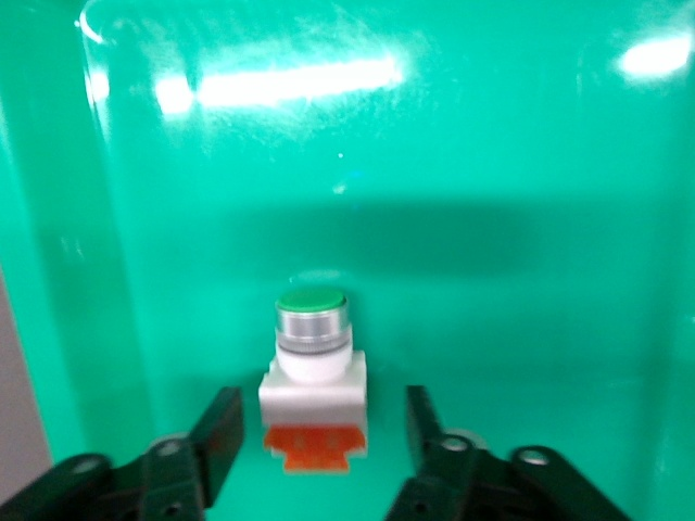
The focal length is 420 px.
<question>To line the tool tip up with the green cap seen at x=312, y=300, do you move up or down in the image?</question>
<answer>Up, in its own frame.</answer>
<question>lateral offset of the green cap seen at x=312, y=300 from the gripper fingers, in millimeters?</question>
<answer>Maybe 3 mm to the left.</answer>
